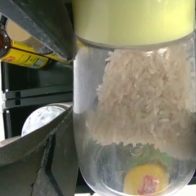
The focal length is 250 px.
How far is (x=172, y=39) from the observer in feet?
0.269

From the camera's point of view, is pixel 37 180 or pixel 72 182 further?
pixel 72 182

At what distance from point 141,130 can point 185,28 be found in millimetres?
41

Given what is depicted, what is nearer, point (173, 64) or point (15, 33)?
point (173, 64)

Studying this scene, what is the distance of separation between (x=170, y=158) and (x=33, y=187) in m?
0.053

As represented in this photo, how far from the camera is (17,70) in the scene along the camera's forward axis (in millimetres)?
396

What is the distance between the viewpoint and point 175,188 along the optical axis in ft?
0.378

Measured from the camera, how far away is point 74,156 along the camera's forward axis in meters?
0.126

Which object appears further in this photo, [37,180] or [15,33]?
[15,33]

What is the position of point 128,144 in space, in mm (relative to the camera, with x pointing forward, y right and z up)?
(99, 12, -18)

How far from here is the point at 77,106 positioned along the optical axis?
11.1cm

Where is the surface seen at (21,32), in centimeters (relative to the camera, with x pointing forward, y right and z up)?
(24.7, -7.1, 6.2)

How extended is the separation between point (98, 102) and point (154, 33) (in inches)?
1.35

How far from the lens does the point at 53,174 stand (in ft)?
0.325

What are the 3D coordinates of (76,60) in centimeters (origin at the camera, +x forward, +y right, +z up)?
(10.2, -0.8, 1.5)

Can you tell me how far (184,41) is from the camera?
8.6 cm

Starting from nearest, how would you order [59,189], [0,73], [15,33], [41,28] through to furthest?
[41,28] → [59,189] → [15,33] → [0,73]

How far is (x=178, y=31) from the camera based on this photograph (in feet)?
0.269

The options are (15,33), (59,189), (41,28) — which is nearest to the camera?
(41,28)

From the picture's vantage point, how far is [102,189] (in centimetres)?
11.8

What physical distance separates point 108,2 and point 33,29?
0.084 feet
